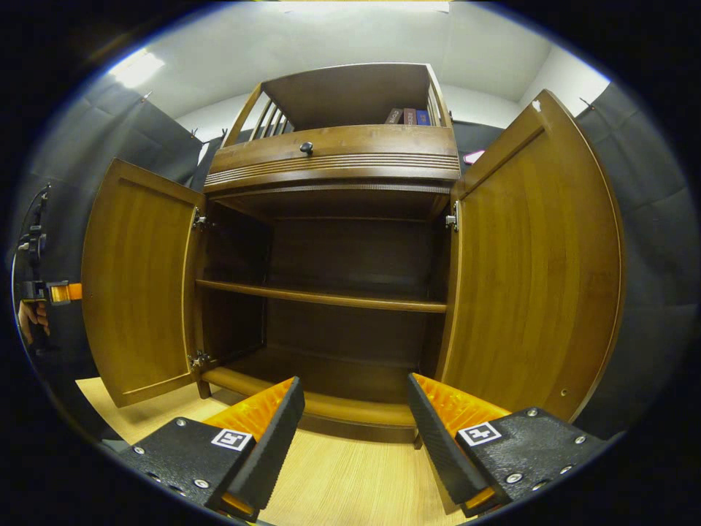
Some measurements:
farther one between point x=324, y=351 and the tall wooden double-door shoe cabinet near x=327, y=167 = Point x=324, y=351
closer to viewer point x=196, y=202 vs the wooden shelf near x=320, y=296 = The wooden shelf near x=320, y=296
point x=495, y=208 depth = 22 centimeters
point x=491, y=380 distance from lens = 18 centimeters
